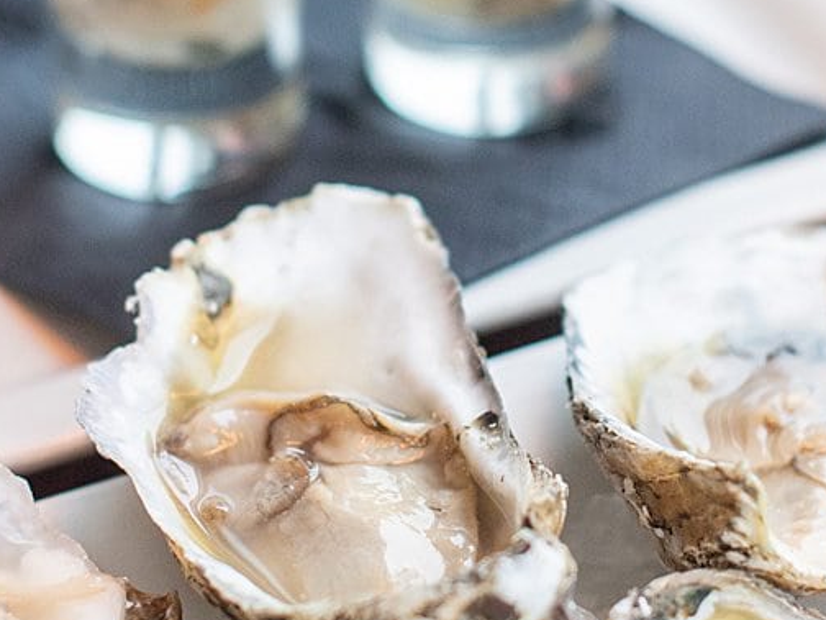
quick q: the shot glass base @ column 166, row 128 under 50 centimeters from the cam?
No
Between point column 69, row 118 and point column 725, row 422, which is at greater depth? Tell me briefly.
I think point column 69, row 118.
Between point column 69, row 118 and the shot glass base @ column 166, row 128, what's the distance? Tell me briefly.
Somewhere around 1.7 centimeters.
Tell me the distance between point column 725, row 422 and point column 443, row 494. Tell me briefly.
About 4.2 centimeters apart.
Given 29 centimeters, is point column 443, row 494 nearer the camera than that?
No
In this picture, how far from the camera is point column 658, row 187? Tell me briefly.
Roughly 59.3 centimeters from the viewpoint.
